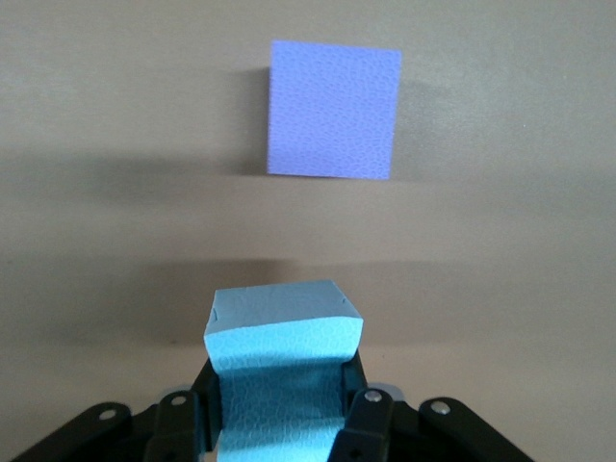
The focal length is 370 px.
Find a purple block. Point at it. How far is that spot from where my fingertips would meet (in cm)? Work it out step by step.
Where the fingertips would meet: at (285, 368), depth ≈ 16.4 cm
Purple block: at (332, 91), depth ≈ 16.3 cm
Forward = object depth - fingertip depth = 16.3 - 16.4 = -0.1 cm
Right of the fingertips ≈ 2.0 cm
Down from the fingertips ≈ -12.1 cm
Distance = √(forward² + right² + down²) = √((-0.1)² + 2.0² + (-12.1)²) = 12.3 cm
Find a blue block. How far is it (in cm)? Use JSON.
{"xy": [279, 339], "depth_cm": 13.6}
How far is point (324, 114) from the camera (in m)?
0.165
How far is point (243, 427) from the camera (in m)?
0.134
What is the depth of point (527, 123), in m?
0.229
